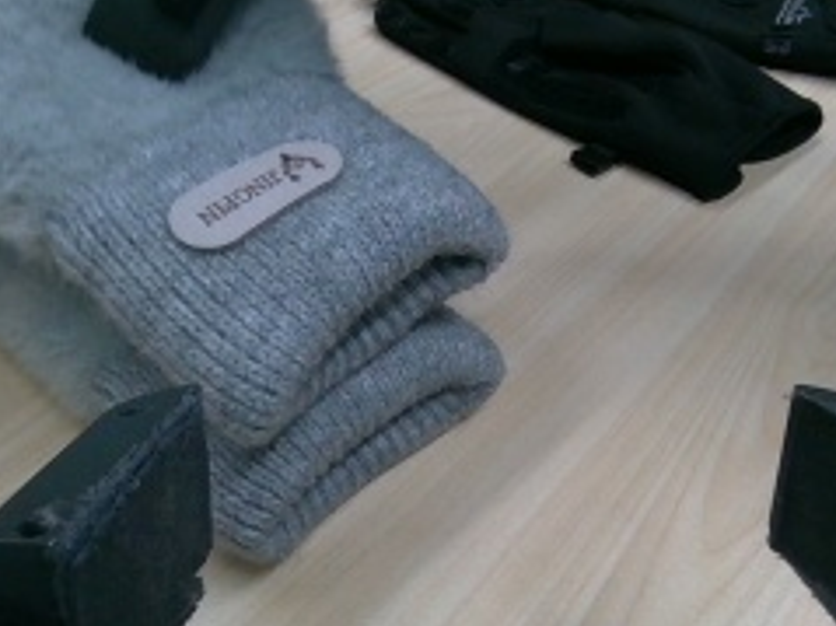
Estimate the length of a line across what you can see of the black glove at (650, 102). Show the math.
Real size ≈ 19.1 cm
Edges: (382, 32), (798, 142)
Apparent size = sqrt((798 - 382)^2 + (142 - 32)^2) = 430 px
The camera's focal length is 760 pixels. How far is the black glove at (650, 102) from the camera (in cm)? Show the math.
Distance = focal length * real size / apparent size = 760 * 19.1 / 430 = 33.8 cm
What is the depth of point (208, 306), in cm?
15.0
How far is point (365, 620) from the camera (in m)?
0.17
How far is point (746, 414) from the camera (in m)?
0.21
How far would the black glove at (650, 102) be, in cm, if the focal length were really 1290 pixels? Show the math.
Distance = focal length * real size / apparent size = 1290 * 19.1 / 430 = 57.3 cm
